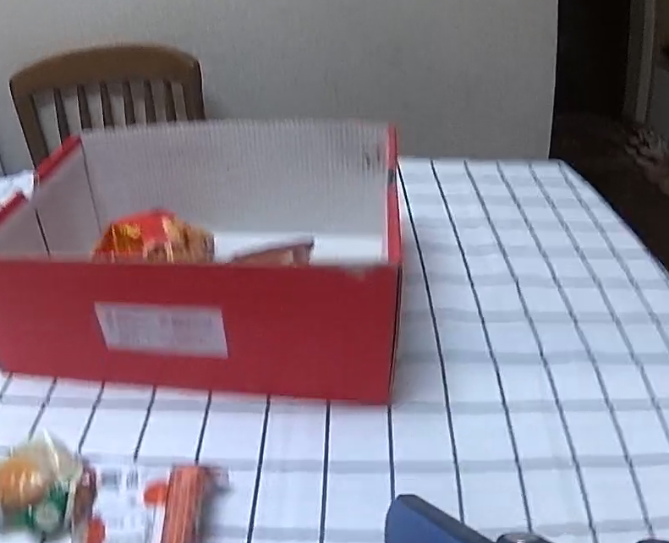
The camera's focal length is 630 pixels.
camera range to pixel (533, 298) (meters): 0.487
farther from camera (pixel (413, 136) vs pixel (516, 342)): pixel (413, 136)
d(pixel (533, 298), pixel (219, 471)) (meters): 0.289
